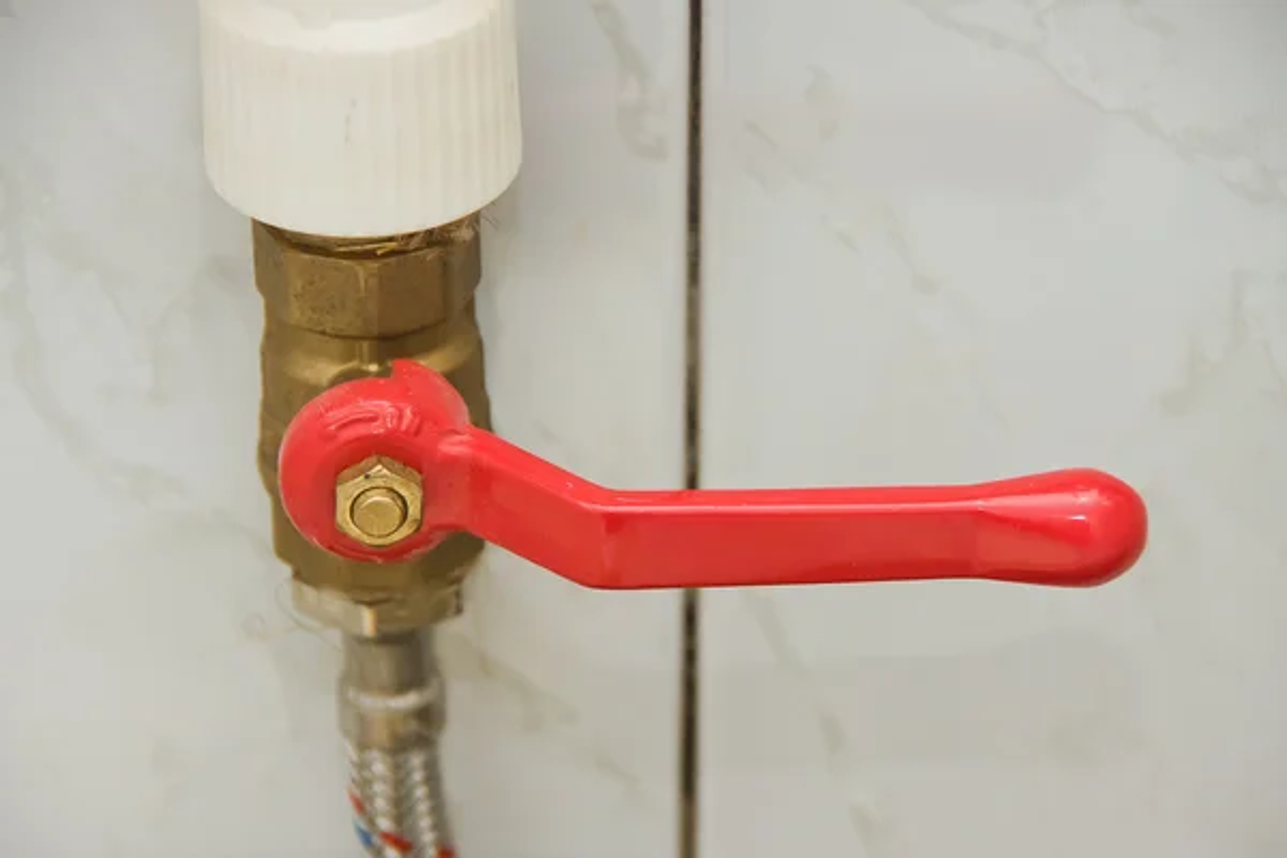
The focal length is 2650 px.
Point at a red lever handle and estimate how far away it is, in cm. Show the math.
Position in the image: (691, 518)
Opposite edges: (286, 466), (1135, 556)
Size in pixels = sqrt((1135 - 286)**2 + (556 - 466)**2) = 854 px
Real size ~ 9.5 cm
Distance = focal length * real size / size in pixels = 2650 * 9.5 / 854 = 29.5 cm
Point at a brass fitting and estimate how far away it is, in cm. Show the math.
Position in the image: (352, 344)
Opposite edges: (365, 241), (374, 631)
Size in pixels = sqrt((374 - 365)**2 + (631 - 241)**2) = 390 px
Real size ~ 4.5 cm
Distance = focal length * real size / size in pixels = 2650 * 4.5 / 390 = 30.6 cm
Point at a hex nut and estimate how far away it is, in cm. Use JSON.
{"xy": [378, 503], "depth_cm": 29.7}
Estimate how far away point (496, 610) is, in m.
0.358
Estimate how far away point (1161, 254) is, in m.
0.335
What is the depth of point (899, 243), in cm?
33.2
